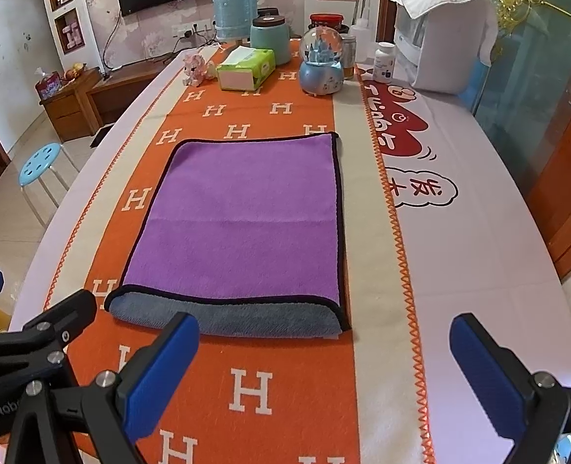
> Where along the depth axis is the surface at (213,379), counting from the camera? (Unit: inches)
11.3
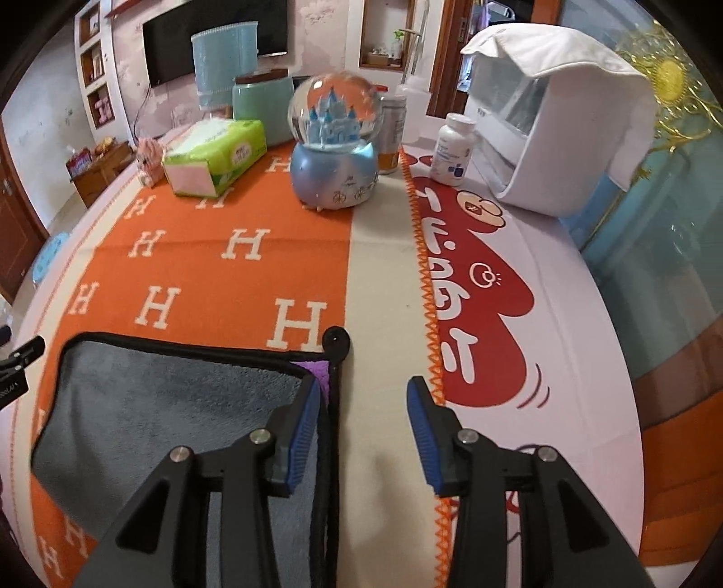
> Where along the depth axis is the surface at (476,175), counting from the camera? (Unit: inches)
15.2
